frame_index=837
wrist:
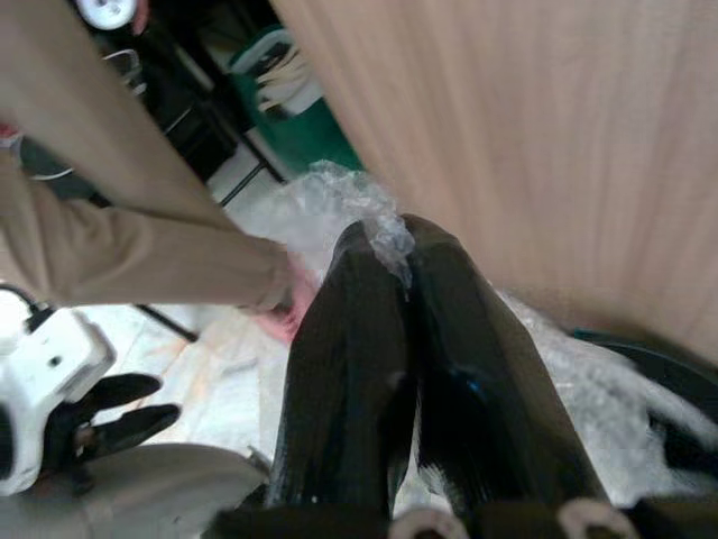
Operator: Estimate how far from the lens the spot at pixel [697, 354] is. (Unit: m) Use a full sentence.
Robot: Relative to the camera, the spot at pixel [697, 354] sits at a depth of 0.437 m.
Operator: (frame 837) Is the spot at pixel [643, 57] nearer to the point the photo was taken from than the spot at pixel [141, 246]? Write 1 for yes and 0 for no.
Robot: 1
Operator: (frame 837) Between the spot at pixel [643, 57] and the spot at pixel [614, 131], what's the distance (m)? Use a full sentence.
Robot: The distance separating the spot at pixel [643, 57] and the spot at pixel [614, 131] is roughly 0.062 m.
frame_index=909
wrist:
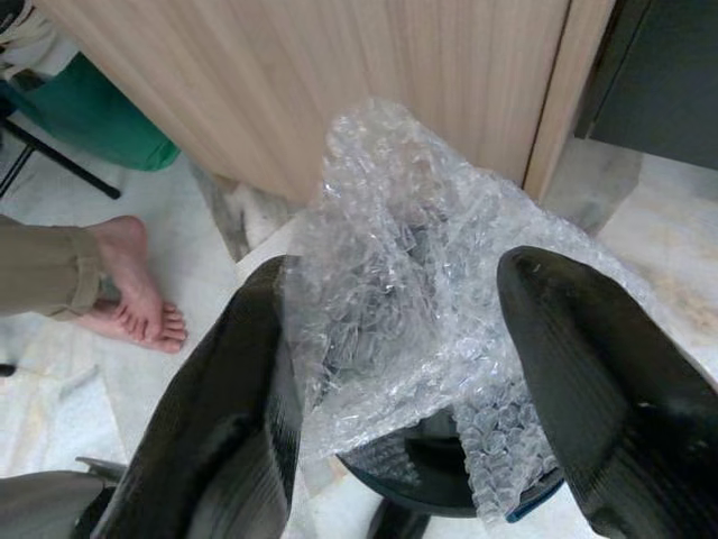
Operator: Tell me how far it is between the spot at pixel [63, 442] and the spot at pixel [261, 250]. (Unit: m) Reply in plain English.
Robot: Straight-line distance, the spot at pixel [63, 442] to the spot at pixel [261, 250]: 0.528 m.
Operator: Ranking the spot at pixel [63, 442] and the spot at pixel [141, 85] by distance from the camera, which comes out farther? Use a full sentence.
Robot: Of the spot at pixel [63, 442] and the spot at pixel [141, 85], the one farther from the camera is the spot at pixel [63, 442].
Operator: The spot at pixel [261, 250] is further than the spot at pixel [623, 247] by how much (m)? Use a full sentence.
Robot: Relative to the spot at pixel [623, 247], the spot at pixel [261, 250] is further back by 0.136 m.
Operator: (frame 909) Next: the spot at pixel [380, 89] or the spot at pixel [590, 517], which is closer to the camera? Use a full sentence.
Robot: Of the spot at pixel [380, 89] and the spot at pixel [590, 517], nearest the camera position is the spot at pixel [590, 517].
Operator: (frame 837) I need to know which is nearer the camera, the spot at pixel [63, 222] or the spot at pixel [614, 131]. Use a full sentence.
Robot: In the depth comparison of the spot at pixel [63, 222] and the spot at pixel [614, 131], the closer one is the spot at pixel [614, 131].
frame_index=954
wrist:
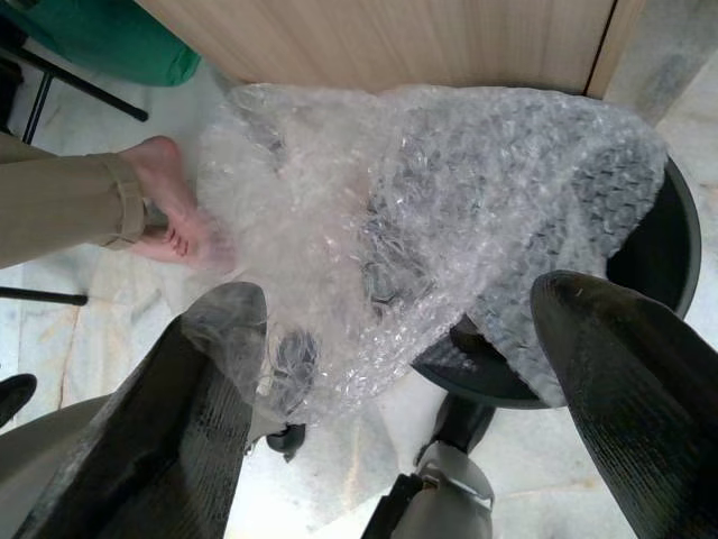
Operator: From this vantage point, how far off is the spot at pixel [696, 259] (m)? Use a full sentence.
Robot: The camera's distance to the spot at pixel [696, 259] comes out to 0.373 m.
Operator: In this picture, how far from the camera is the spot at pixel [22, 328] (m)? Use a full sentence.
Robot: The spot at pixel [22, 328] has a depth from the camera of 1.073 m.
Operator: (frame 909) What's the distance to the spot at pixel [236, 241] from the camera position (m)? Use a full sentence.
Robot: The distance between the lens and the spot at pixel [236, 241] is 0.910 m.
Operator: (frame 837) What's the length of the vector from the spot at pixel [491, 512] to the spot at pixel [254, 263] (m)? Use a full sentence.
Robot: The distance separating the spot at pixel [491, 512] and the spot at pixel [254, 263] is roughly 0.783 m.
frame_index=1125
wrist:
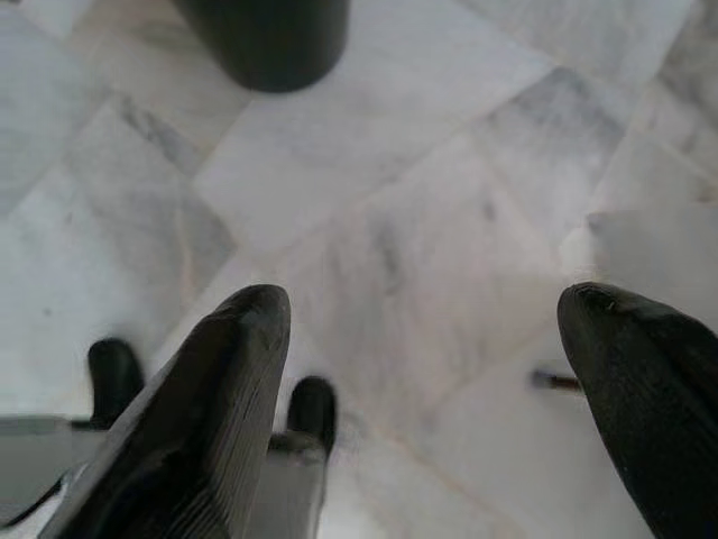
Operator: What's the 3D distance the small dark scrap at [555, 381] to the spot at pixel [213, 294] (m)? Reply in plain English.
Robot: Straight-line distance, the small dark scrap at [555, 381] to the spot at pixel [213, 294]: 0.525 m.
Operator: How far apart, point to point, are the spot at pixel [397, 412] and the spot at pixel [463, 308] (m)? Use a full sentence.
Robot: A string stretched from the spot at pixel [397, 412] to the spot at pixel [463, 308] would measure 0.188 m.
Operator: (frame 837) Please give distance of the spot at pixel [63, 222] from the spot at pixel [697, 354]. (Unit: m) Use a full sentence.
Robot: In the real scene, the spot at pixel [63, 222] and the spot at pixel [697, 354] are separated by 0.746 m, point to point.
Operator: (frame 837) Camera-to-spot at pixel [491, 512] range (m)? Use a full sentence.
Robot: The range from the camera to the spot at pixel [491, 512] is 0.068 m.
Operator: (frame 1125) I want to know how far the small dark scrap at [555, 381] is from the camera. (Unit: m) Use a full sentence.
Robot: Measured from the camera, the small dark scrap at [555, 381] is 0.653 m away.
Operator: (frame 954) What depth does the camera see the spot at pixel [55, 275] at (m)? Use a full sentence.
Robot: The spot at pixel [55, 275] has a depth from the camera of 1.044 m.
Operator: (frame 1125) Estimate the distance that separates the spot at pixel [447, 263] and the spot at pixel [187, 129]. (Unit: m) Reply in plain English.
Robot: Straight-line distance, the spot at pixel [447, 263] to the spot at pixel [187, 129]: 0.472 m.
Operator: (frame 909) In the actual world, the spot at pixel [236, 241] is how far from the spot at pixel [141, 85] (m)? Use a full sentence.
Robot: The direct distance between the spot at pixel [236, 241] and the spot at pixel [141, 85] works out to 0.368 m.
